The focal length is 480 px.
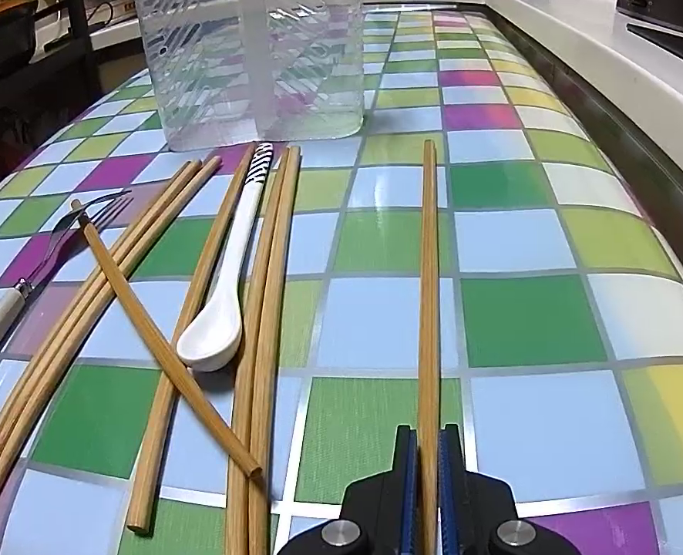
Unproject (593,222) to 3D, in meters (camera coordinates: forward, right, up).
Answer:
(0.197, 0.115, 0.028)

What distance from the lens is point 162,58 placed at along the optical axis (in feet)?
0.931

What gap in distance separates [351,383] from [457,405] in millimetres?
35

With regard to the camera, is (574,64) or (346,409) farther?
(574,64)

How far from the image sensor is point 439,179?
0.242 meters

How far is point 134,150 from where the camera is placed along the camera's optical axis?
0.337 metres

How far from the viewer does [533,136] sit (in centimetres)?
27.1

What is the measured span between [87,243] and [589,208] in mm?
265

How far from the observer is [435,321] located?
16.5cm

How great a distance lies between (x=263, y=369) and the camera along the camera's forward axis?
152 millimetres

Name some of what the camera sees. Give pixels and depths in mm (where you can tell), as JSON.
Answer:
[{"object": "spoon", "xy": [227, 278], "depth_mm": 185}, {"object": "clear plastic utensil holder", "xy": [250, 25]}, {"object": "single chopstick", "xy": [428, 285], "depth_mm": 179}]

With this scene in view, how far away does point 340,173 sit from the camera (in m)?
0.261

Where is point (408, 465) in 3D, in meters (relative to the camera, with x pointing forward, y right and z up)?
(0.097, 0.014, -0.041)

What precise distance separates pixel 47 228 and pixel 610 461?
32.0 cm

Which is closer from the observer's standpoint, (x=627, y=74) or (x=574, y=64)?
(x=627, y=74)

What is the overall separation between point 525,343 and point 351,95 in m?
0.205

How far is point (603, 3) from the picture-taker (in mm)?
690

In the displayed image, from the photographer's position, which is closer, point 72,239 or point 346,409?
point 346,409
